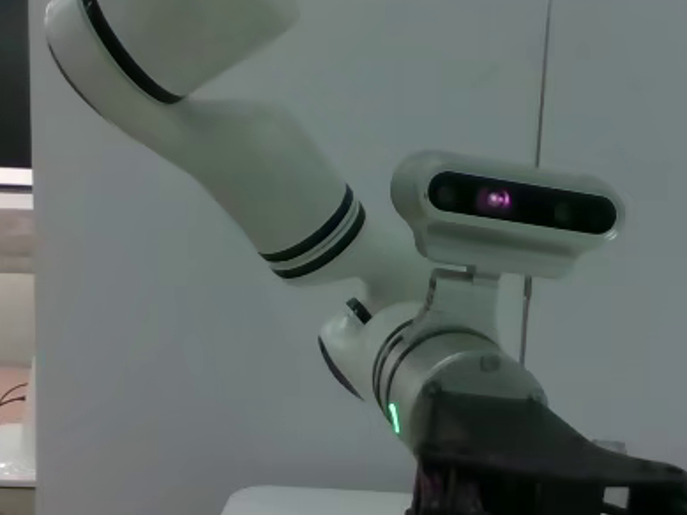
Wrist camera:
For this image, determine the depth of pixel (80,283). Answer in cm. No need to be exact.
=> 86 cm
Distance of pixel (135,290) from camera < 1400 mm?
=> yes
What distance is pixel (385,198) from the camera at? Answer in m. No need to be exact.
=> 0.82 m
